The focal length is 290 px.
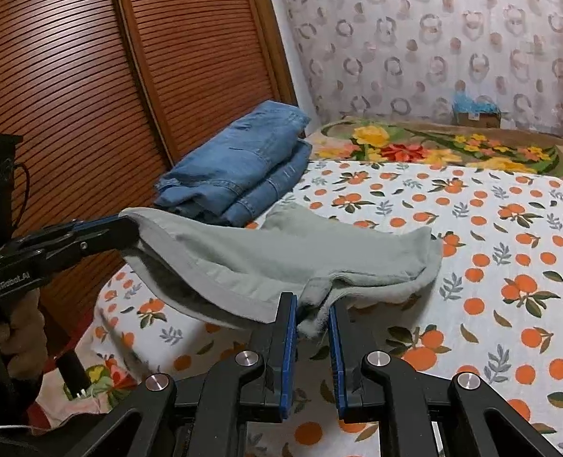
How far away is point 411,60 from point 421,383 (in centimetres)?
217.5

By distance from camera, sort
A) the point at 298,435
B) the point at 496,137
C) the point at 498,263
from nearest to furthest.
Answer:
the point at 298,435 < the point at 498,263 < the point at 496,137

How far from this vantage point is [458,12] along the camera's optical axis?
50.15 inches

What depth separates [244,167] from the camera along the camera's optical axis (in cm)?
46.0

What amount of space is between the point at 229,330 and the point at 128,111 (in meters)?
0.831

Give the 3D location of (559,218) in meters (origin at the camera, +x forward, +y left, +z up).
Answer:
(0.263, -0.364, 0.013)

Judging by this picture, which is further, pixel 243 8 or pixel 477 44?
pixel 477 44

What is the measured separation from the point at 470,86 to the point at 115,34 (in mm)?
2023

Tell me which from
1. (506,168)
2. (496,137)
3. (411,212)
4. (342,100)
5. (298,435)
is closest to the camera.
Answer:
(298,435)

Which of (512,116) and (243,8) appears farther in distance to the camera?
(512,116)

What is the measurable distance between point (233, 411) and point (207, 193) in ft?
1.368

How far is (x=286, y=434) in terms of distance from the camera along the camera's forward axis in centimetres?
19.3

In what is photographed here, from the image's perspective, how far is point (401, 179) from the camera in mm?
451

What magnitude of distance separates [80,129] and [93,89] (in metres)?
0.129

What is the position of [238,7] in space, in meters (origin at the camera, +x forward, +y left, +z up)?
(1.076, 0.226, 1.005)

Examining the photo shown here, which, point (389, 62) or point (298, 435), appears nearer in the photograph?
point (298, 435)

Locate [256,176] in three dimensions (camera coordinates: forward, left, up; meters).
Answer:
(0.468, 0.040, 0.083)

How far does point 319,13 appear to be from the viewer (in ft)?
5.825

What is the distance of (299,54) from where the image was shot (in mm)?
2075

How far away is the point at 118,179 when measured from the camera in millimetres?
833

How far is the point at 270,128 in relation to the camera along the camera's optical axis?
517 millimetres

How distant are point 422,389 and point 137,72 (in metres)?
1.058

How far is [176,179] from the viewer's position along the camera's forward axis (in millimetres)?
501
